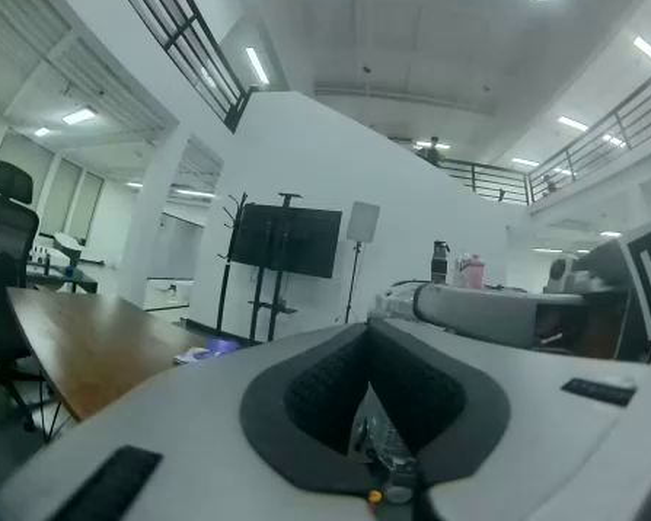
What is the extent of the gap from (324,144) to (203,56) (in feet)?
6.697

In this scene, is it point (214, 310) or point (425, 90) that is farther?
point (425, 90)

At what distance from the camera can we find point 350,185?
260.0 cm

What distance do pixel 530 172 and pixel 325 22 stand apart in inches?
240.87

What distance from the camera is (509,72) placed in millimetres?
2805

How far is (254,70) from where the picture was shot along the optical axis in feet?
13.976

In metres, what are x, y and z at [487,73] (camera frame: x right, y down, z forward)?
(3.766, -4.384, 3.128)

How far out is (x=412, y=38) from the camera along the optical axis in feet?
9.855

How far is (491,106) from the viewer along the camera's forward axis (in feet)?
13.342

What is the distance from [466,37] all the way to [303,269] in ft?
18.335

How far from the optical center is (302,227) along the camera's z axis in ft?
7.514

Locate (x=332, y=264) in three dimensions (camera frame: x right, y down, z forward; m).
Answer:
(0.070, 0.038, 2.195)

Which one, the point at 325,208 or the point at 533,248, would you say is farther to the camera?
the point at 533,248

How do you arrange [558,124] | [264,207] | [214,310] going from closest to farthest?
1. [264,207]
2. [214,310]
3. [558,124]

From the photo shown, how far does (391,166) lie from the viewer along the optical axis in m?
2.544

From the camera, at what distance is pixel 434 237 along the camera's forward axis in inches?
96.25

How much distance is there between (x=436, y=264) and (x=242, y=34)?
5.799m

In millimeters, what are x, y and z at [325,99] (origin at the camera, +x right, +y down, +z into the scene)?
(-160, -4804, 5546)

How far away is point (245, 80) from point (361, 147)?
426.9 centimetres

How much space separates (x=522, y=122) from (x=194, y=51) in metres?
7.652

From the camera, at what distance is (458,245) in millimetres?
2402

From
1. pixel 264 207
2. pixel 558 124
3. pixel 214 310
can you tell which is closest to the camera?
pixel 264 207

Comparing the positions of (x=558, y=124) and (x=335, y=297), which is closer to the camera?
(x=335, y=297)
